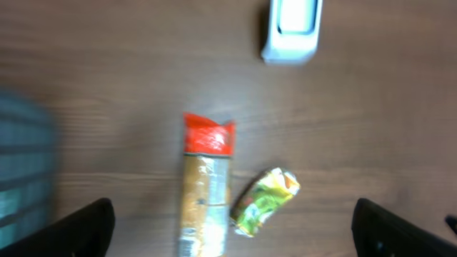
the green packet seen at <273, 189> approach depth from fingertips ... 24.3 cm
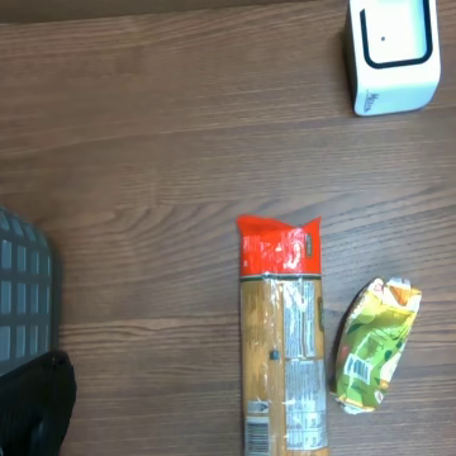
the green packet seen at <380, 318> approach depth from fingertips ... 25.3 cm
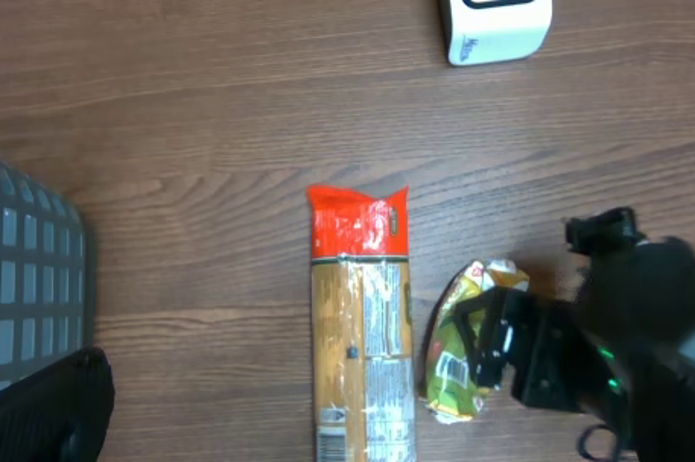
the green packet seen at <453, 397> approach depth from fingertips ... 20.2 cm
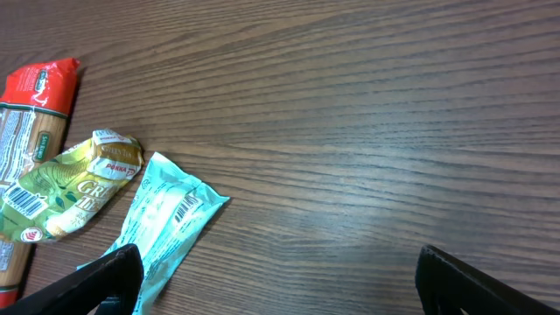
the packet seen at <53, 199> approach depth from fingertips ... 14.2 cm
